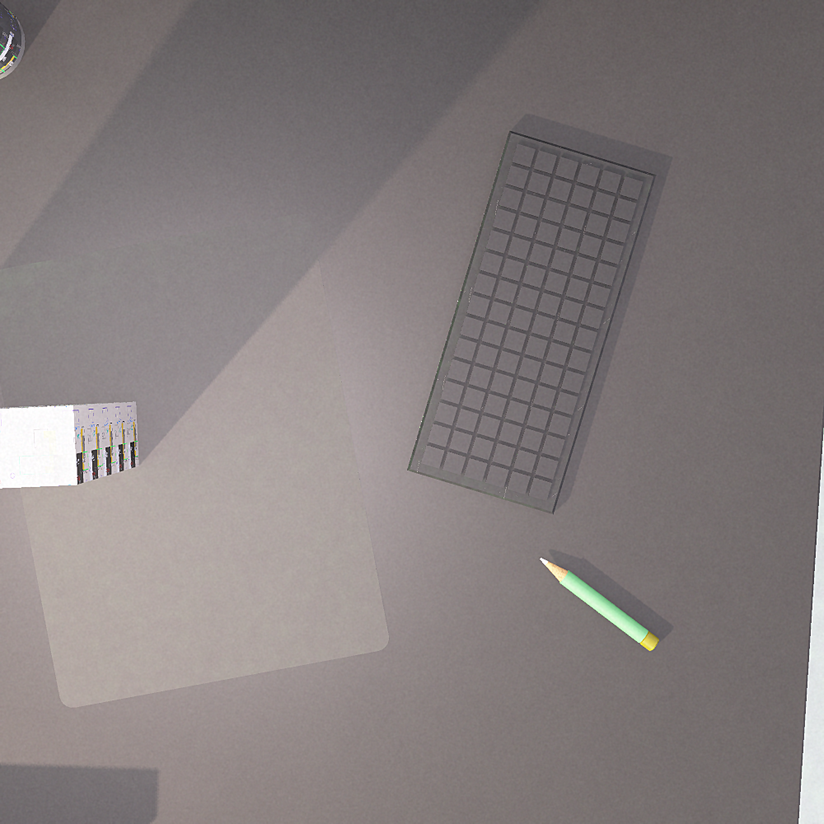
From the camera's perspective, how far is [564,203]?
165.7cm

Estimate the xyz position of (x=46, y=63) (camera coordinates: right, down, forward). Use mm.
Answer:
(-312, -297, 1669)

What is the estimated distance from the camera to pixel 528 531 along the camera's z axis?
167.5cm

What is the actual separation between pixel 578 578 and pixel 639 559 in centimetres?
5.7

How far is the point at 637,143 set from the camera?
1.670m

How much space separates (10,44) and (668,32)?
1.817 ft

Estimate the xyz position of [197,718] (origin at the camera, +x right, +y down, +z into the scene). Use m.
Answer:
(-0.184, 0.263, 1.677)

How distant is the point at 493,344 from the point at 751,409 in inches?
8.96

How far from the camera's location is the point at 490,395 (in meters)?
1.656

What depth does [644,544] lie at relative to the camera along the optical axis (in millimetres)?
1675

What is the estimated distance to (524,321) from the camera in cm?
165.5

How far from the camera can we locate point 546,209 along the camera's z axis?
1654 millimetres

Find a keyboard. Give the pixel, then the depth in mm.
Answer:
(531, 322), 1658 mm

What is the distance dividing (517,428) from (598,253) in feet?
0.536

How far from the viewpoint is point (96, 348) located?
5.486ft
